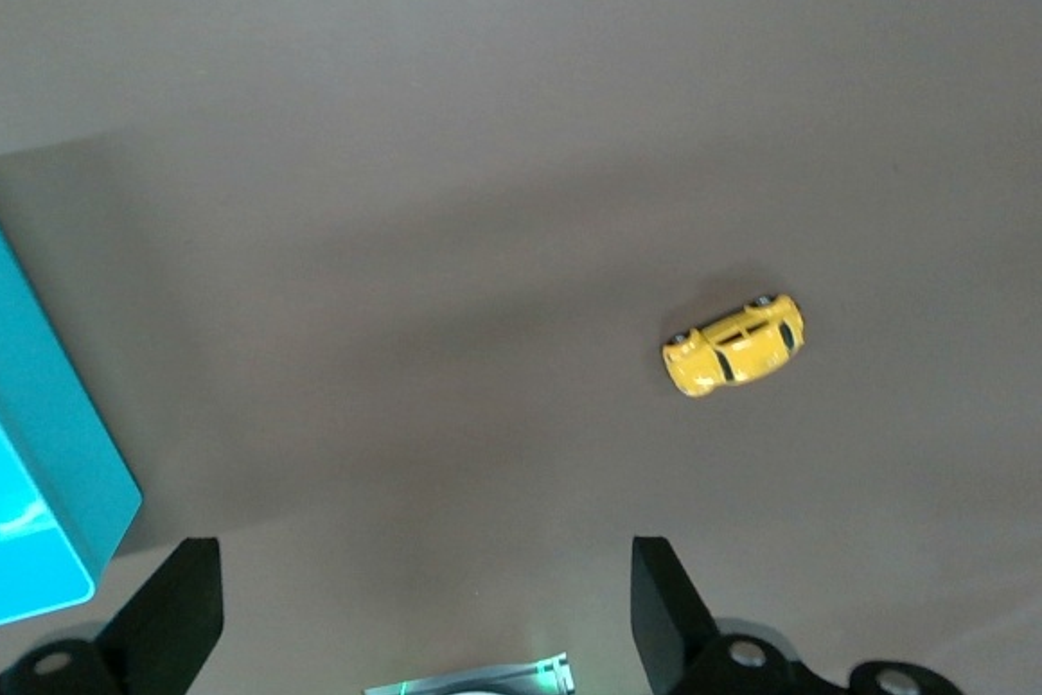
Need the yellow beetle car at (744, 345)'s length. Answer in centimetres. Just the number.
10.3

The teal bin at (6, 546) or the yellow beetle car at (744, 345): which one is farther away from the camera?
teal bin

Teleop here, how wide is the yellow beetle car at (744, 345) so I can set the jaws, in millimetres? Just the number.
51

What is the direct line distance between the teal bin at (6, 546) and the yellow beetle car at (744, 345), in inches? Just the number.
24.8

